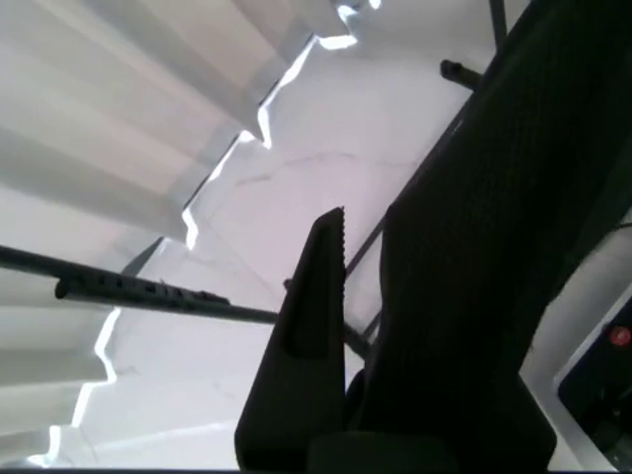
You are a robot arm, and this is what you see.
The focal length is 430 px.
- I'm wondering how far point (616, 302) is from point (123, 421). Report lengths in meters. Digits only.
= 1.414
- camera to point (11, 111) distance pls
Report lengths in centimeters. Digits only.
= 96.8
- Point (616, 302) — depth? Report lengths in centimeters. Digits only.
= 66.4
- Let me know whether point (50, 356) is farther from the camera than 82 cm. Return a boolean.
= True
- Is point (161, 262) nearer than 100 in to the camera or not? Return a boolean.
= True
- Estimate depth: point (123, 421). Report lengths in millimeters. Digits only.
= 1392
